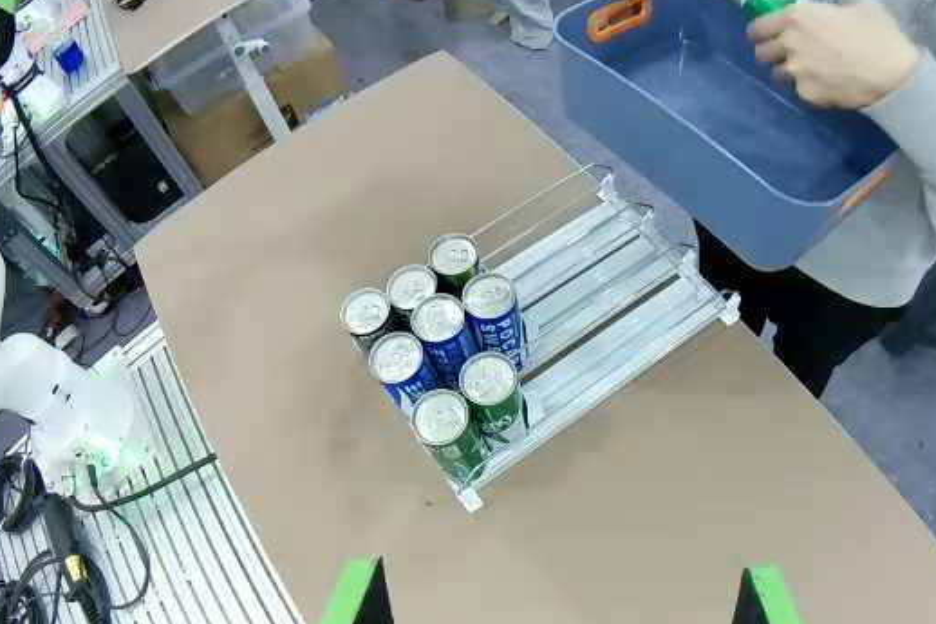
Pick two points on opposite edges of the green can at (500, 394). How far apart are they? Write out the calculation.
Actual size ≈ 4.9 cm
Edge pixels: (470, 409), (519, 386)
Size in the image = √((519 - 470)² + (409 - 386)²) = 54 px
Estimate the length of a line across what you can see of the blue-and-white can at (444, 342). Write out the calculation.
Actual size ≈ 4.4 cm
Edge pixels: (427, 352), (468, 329)
Size in the image = √((468 - 427)² + (352 - 329)²) = 47 px
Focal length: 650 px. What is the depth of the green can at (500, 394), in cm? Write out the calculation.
Distance from the camera = focal length × actual size / size in the image = 650 × 4.9 / 54 = 59.0 cm
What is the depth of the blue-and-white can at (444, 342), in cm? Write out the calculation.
Distance from the camera = focal length × actual size / size in the image = 650 × 4.4 / 47 = 60.9 cm
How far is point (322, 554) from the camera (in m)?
0.661
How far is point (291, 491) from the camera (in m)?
0.690
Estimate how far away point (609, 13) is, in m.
0.525
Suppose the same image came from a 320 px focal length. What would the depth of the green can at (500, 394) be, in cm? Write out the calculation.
Distance from the camera = focal length × actual size / size in the image = 320 × 4.9 / 54 = 29.0 cm
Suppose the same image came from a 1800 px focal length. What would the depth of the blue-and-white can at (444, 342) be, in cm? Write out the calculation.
Distance from the camera = focal length × actual size / size in the image = 1800 × 4.4 / 47 = 168.5 cm
